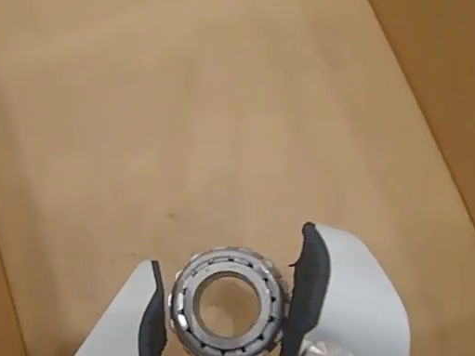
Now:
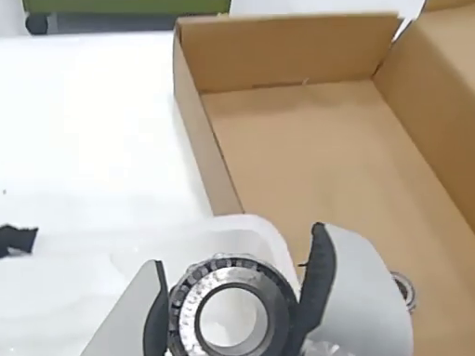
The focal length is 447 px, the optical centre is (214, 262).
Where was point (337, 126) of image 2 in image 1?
out of view
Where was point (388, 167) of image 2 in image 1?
[298, 33]
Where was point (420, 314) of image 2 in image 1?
hidden
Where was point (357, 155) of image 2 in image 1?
[242, 15]
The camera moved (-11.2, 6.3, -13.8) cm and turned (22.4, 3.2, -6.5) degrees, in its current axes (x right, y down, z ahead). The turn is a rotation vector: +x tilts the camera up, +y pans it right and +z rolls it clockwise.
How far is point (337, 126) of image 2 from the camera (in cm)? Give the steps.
Same point in image 1: out of view, so can't triangulate
Estimated depth ~ 39.1 cm
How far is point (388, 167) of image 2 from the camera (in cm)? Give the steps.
Same point in image 1: (298, 33)
Lens distortion: too large to triangulate
Estimated depth ~ 36.8 cm
